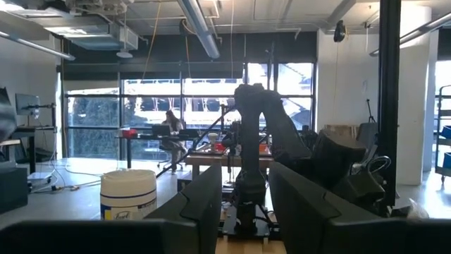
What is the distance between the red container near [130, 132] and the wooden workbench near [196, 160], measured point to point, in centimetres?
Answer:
264.6 cm
